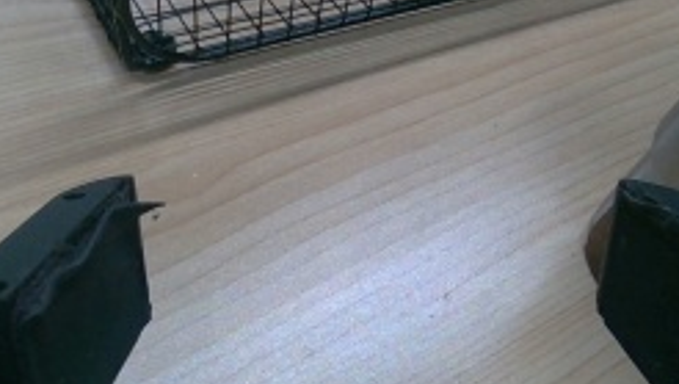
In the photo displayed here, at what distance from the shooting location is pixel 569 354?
0.187 m

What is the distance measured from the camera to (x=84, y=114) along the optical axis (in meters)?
0.212

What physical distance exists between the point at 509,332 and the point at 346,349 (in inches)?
2.09

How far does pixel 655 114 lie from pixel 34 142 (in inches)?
9.90

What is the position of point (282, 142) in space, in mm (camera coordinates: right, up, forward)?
(-21, 18, 219)

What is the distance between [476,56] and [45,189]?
0.599 ft

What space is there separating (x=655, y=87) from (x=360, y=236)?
0.563 ft

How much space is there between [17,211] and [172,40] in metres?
0.088

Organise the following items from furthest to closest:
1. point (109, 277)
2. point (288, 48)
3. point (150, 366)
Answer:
point (288, 48) → point (150, 366) → point (109, 277)

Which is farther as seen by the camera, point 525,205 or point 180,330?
point 525,205

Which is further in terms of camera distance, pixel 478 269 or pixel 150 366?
pixel 478 269

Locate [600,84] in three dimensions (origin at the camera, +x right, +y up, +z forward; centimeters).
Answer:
(11.8, 4.8, 27.2)

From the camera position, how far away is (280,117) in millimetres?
226

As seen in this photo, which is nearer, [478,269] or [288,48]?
[478,269]

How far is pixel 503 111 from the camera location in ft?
0.821

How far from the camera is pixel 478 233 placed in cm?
21.0

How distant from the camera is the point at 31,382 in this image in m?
0.070

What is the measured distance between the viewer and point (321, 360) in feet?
0.563

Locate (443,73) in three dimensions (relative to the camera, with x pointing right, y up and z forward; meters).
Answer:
(0.044, 0.050, 0.258)

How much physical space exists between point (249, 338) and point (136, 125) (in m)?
0.089

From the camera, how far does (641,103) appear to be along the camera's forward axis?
269 mm

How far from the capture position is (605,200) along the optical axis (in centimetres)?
22.6

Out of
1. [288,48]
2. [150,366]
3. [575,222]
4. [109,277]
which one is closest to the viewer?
[109,277]
